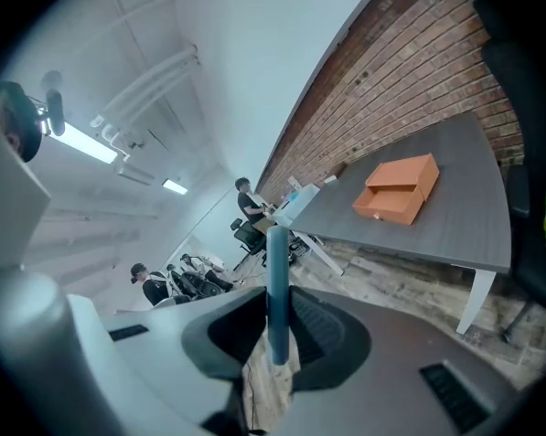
At which pixel can you see the slim blue stick, and how far away, in m?

278,254, 0.10 m

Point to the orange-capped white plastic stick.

Not visible.

